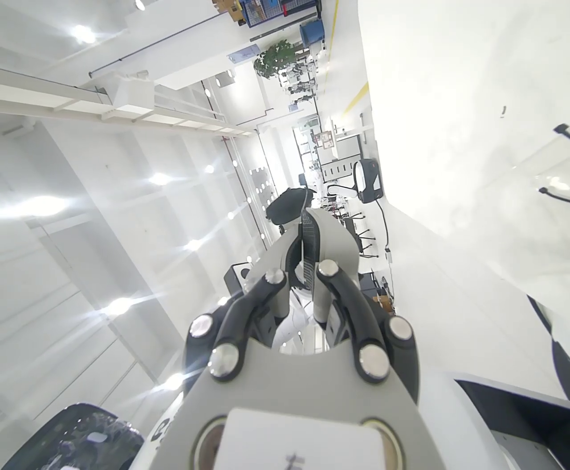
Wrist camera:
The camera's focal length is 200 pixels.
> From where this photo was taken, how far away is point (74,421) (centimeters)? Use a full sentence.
Measured from the camera, point (74,421) is 43.2 cm away.
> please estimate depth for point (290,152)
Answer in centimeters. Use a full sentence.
The range from the camera to point (290,152) is 703.0 cm.
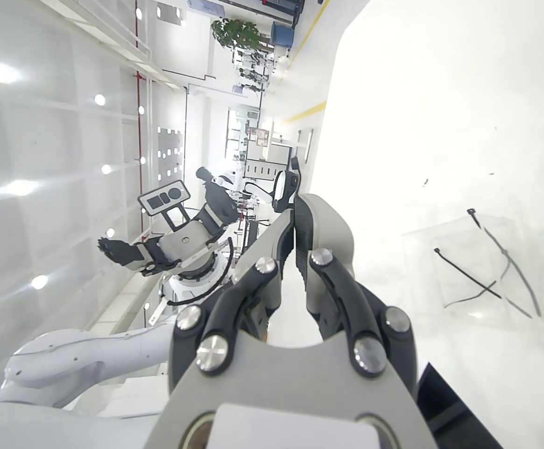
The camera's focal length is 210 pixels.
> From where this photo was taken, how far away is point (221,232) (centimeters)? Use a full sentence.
Measured from the camera, point (221,232) is 29.8 cm away.
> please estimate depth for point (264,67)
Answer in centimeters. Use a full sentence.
The range from the camera to point (264,67) is 500.9 cm.
